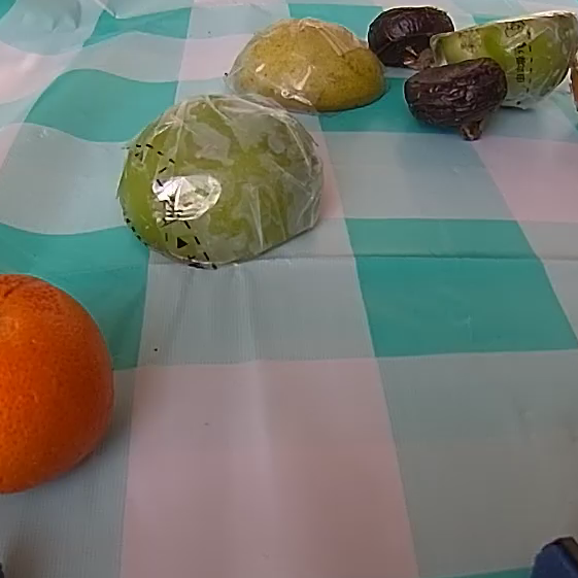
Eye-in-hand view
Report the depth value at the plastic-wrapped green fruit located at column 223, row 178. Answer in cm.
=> It's 15.9 cm away.
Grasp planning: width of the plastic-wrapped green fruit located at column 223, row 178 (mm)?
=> Somewhere near 56 mm.
